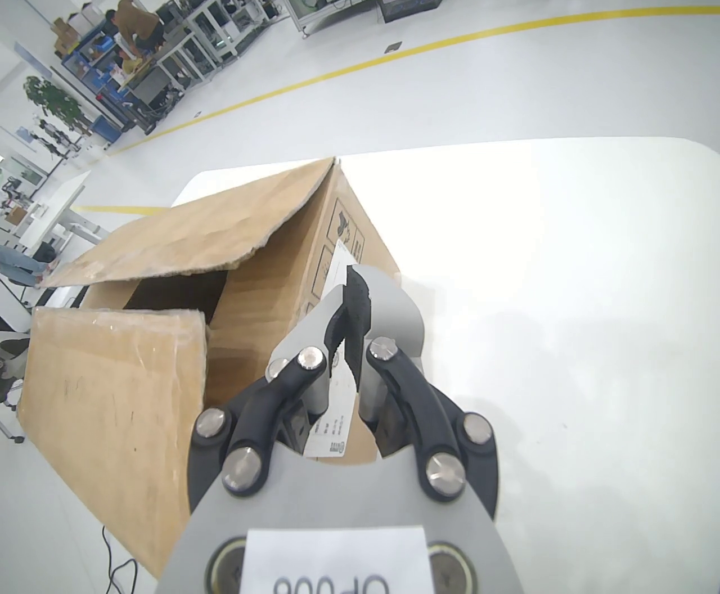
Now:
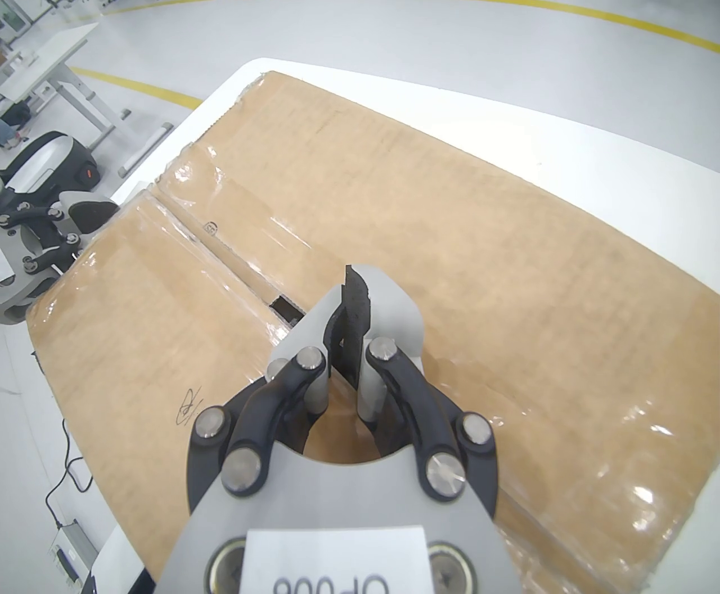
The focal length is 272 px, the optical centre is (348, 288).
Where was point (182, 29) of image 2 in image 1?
[172, 154]
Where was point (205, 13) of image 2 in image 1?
[187, 137]
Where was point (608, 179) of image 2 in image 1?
[455, 185]
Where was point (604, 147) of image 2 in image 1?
[450, 158]
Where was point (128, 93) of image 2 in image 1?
[135, 217]
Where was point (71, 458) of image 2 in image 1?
[113, 567]
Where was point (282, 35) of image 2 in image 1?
[250, 138]
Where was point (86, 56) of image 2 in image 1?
[98, 194]
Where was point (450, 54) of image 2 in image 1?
[386, 111]
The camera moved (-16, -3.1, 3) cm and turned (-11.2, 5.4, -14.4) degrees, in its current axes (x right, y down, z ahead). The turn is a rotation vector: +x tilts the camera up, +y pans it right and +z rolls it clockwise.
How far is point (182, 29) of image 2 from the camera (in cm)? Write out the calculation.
Match in image 1: (172, 154)
Lens distortion: too large to triangulate
Depth ~ 239.5 cm
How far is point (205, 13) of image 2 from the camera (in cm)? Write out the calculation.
Match in image 1: (187, 137)
Lens distortion: too large to triangulate
Depth ~ 241.2 cm
